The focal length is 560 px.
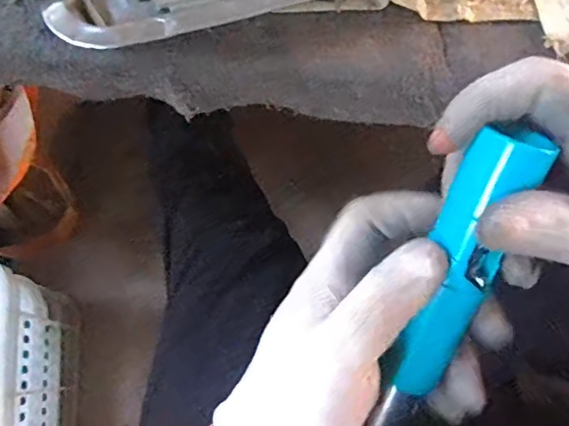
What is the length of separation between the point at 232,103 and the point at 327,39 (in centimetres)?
7.2

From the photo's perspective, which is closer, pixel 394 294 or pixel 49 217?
pixel 394 294

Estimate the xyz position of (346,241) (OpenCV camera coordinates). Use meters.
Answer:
(0.027, 0.013, 0.254)

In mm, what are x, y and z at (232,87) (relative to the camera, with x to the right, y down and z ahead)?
(-31, -74, 330)

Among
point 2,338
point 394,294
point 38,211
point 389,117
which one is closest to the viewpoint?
point 394,294

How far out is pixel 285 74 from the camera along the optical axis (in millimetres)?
324

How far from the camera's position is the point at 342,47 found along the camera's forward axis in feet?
1.021

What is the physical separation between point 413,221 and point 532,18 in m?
0.151

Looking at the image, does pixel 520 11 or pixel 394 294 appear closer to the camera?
pixel 394 294

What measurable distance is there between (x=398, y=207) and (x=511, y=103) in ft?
0.239

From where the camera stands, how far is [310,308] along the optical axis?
238 millimetres

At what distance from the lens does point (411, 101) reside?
1.067ft

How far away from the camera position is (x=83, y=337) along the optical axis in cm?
81.7

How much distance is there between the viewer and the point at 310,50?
31.2 centimetres

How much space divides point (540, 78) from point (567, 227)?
0.051 m

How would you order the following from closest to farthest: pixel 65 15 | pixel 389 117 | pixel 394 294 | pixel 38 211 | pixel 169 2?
1. pixel 394 294
2. pixel 65 15
3. pixel 169 2
4. pixel 389 117
5. pixel 38 211

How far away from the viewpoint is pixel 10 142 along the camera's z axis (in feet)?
2.071

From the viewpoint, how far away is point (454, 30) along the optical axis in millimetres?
319

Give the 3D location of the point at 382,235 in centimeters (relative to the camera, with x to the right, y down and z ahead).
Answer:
(4.3, 1.0, 25.8)

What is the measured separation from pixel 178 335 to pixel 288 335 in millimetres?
291

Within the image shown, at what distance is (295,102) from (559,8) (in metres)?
0.155

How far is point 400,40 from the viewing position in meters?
0.315

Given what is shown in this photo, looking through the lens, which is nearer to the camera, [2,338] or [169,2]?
[169,2]
